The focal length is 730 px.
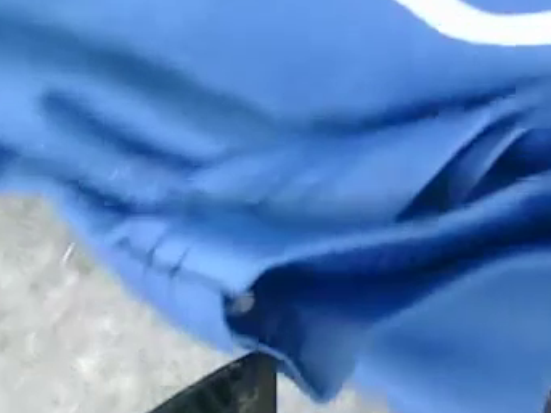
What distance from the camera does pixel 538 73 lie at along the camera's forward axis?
141 mm

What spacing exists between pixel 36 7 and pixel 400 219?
83 mm

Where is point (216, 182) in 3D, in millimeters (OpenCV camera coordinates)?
(-12, -5, 150)

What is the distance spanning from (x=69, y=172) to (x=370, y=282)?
0.067 meters

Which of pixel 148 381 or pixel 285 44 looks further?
pixel 148 381

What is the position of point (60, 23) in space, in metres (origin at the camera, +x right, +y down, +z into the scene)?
(-0.042, -0.036, 0.148)

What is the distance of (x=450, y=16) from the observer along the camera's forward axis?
0.457 feet

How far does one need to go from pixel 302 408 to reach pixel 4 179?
0.090 metres

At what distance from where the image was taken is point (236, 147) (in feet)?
0.497

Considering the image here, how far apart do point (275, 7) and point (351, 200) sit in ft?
0.130

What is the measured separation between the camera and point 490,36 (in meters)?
0.140

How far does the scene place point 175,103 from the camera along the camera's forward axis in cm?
15.1

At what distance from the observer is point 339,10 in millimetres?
141

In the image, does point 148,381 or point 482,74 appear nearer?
point 482,74

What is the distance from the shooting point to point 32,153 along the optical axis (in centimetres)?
15.5

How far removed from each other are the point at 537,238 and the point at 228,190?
62mm

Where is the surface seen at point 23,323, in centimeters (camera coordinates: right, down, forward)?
(-6.1, 2.9, 17.9)

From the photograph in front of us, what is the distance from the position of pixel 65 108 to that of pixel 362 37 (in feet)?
0.203

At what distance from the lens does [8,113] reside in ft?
0.503

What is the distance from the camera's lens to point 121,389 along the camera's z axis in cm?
18.6
